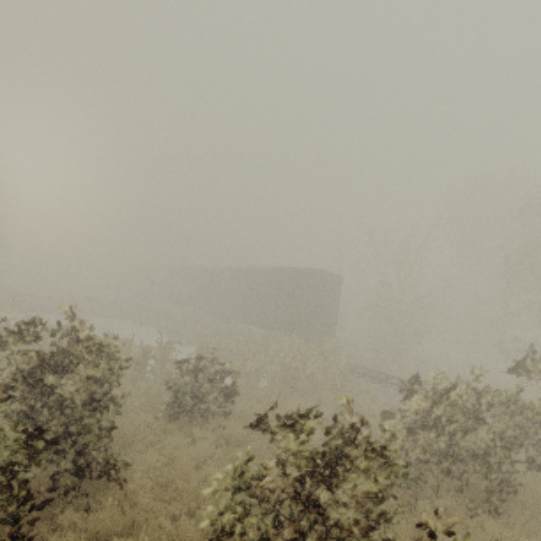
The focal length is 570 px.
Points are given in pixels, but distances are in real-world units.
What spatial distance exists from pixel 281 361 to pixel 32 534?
1663cm

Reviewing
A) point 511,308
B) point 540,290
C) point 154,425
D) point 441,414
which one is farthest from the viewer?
point 511,308

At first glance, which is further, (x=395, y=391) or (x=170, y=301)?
(x=170, y=301)

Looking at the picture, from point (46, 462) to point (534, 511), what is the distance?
30.0 ft

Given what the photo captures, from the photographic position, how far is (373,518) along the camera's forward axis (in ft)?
19.8

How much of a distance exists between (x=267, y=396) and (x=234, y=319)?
17199 mm

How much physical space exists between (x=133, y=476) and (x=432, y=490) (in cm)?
572

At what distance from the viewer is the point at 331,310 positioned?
32733 millimetres

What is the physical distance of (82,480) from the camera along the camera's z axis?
350 inches

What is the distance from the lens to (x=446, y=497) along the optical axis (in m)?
10.4

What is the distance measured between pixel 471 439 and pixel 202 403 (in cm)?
704

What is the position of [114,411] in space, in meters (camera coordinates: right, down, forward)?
(-2.72, 2.53, 9.84)

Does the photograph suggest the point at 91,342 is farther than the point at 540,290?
No

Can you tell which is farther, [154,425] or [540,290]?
[540,290]

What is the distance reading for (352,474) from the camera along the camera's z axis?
6.29m

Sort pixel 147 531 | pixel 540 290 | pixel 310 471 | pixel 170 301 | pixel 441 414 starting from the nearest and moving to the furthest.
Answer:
pixel 310 471 → pixel 147 531 → pixel 441 414 → pixel 540 290 → pixel 170 301

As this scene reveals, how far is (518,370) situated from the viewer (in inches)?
448
